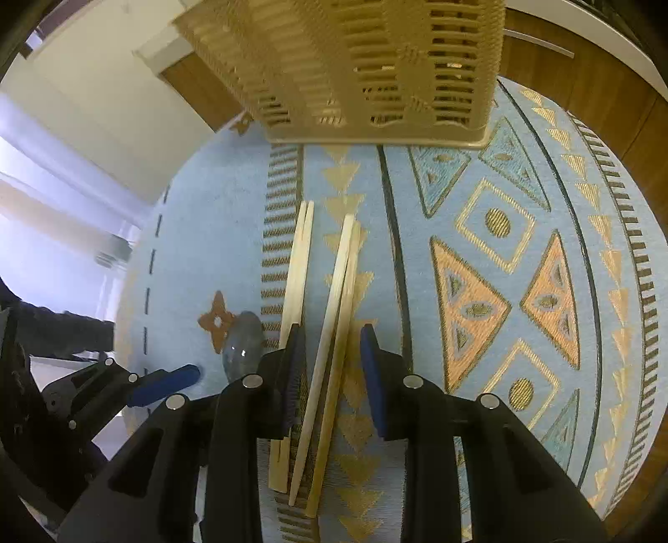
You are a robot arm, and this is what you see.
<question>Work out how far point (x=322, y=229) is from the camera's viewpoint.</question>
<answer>about 16.8 cm</answer>
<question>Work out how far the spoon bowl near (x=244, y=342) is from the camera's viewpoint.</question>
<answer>about 16.3 cm</answer>
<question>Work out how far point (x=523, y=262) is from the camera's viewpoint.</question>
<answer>about 12.3 cm</answer>
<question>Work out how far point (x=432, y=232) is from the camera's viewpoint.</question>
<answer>about 14.6 cm</answer>
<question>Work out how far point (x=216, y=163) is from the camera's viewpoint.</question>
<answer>about 22.7 cm</answer>
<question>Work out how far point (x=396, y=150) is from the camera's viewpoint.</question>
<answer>about 16.7 cm</answer>
